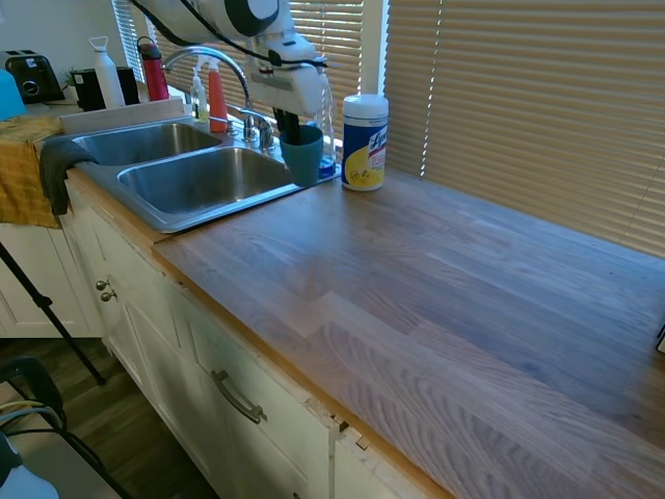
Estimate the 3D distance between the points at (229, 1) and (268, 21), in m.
0.064
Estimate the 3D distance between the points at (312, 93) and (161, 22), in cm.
23.5
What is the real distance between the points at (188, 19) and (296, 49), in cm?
15.8
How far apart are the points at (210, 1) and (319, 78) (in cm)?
18.9
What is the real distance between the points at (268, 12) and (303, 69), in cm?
9.4
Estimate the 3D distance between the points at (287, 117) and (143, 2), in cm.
27.1
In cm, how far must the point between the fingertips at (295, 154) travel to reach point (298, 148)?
1.8
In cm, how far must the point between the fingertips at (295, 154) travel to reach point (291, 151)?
1.9
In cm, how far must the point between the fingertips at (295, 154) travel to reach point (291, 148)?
2.5
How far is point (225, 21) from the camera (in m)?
0.547
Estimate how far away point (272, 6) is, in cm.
57.5
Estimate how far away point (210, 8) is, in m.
0.542
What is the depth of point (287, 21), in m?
0.639
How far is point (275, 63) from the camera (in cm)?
64.0
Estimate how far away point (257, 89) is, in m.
0.760
